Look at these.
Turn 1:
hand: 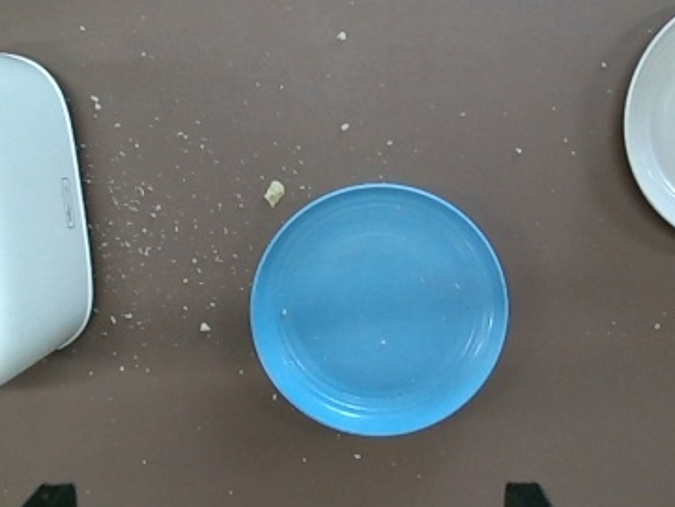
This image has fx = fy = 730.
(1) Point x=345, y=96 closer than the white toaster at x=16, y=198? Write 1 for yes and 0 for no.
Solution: 0
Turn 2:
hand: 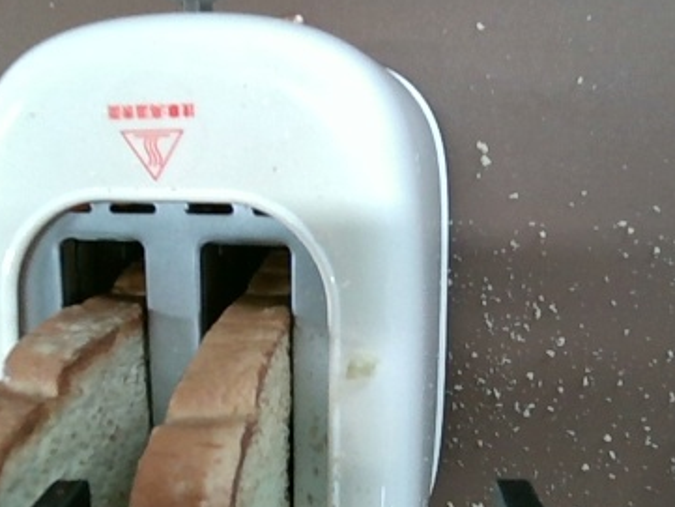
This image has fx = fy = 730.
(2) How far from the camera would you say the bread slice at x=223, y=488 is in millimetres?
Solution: approx. 135 mm
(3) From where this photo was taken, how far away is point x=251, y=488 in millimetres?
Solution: approx. 151 mm
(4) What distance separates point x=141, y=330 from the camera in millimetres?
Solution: approx. 202 mm
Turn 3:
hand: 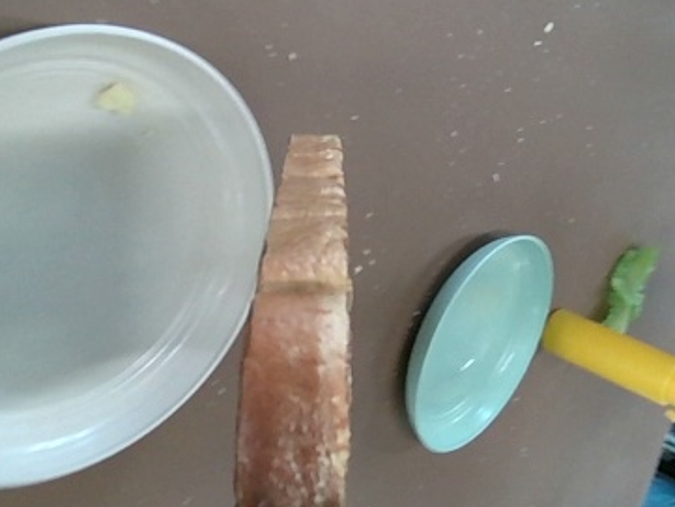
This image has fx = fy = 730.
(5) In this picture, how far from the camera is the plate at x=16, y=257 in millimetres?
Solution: approx. 289 mm
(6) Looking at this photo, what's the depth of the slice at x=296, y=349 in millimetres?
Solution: approx. 115 mm
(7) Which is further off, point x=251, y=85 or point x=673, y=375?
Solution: point x=673, y=375
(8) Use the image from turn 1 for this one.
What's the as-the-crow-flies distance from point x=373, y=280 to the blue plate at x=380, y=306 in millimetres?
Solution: approx. 22 mm
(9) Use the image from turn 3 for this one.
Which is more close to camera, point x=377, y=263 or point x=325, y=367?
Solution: point x=325, y=367
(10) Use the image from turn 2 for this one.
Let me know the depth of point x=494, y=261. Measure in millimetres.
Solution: approx. 339 mm
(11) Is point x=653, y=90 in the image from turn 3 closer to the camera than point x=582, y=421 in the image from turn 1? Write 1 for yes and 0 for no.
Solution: 0
